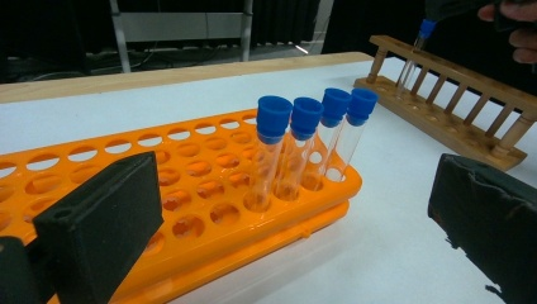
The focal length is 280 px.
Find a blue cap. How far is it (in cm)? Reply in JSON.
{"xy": [275, 107], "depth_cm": 13.1}
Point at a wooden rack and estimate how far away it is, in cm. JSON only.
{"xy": [473, 142], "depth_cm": 34.5}
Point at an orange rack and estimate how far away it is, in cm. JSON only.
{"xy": [213, 237], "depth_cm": 15.2}
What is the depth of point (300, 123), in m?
0.14
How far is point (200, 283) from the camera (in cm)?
16.7
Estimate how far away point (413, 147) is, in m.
0.34
